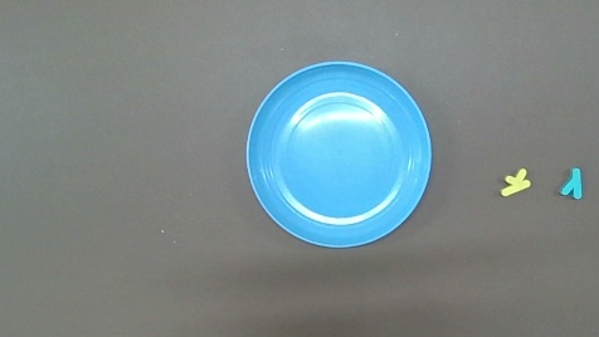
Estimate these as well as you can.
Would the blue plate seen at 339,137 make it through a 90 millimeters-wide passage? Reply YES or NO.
NO
